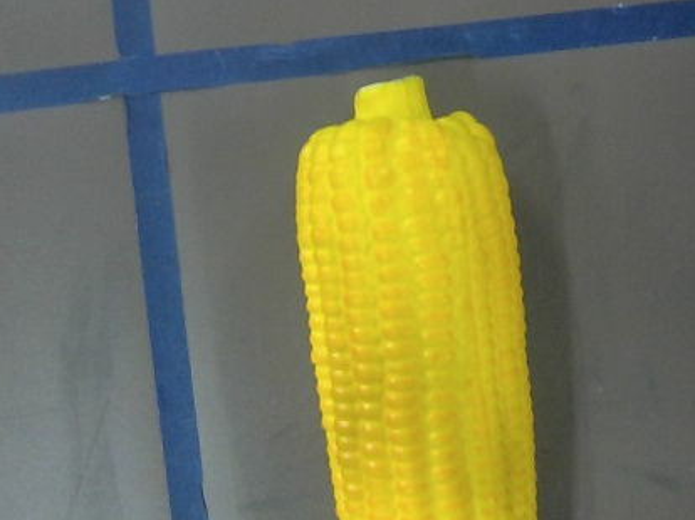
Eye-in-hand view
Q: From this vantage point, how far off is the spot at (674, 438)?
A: ~205 mm
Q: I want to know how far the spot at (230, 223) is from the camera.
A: ~211 mm
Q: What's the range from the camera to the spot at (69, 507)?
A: ~217 mm
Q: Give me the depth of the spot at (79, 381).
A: ~215 mm
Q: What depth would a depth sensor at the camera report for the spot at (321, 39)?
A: ~207 mm
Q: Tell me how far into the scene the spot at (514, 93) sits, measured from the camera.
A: ~205 mm
